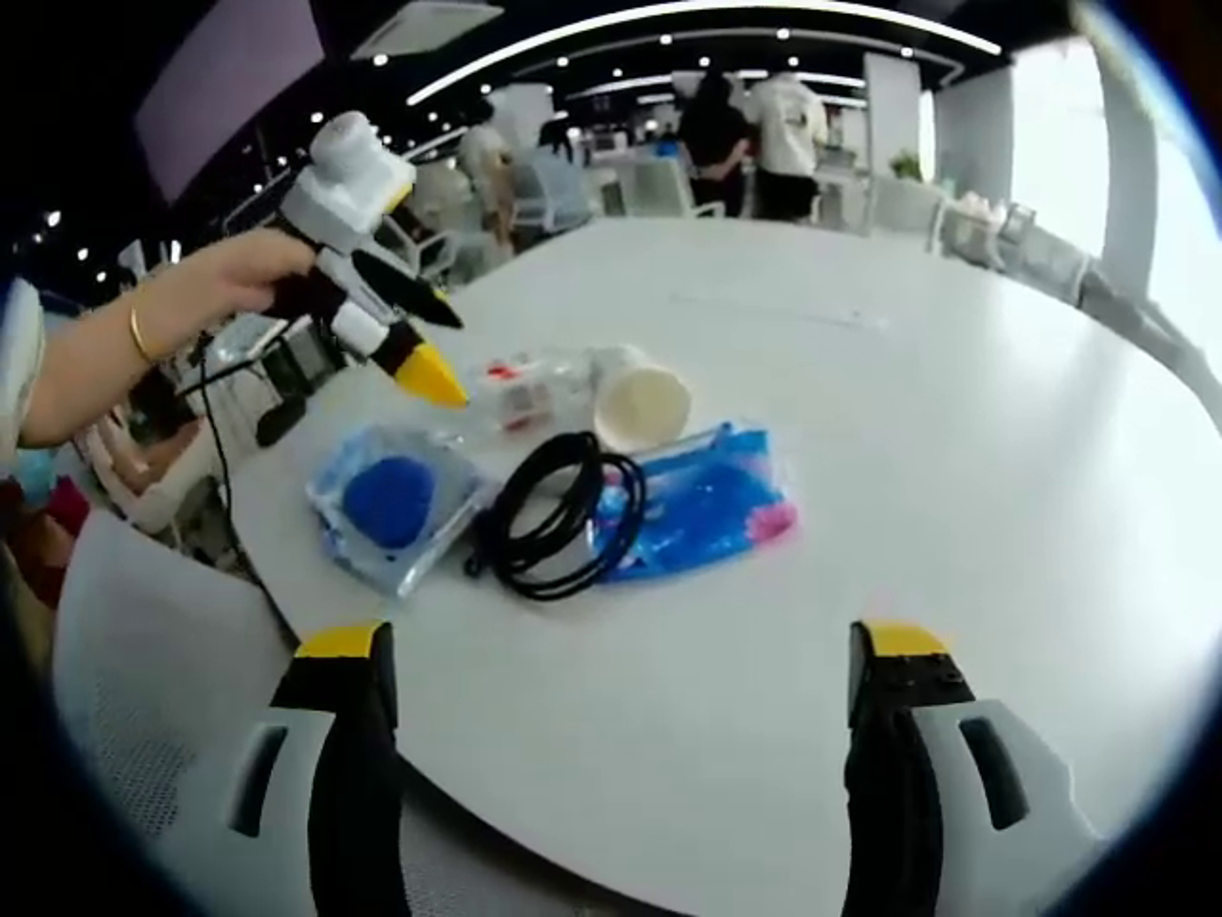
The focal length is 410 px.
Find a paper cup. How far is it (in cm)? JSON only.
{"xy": [642, 402], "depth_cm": 28.7}
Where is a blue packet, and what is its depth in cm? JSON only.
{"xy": [718, 505], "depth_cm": 23.6}
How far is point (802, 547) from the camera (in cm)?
22.4
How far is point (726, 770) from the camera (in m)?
0.138
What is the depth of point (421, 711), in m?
0.171
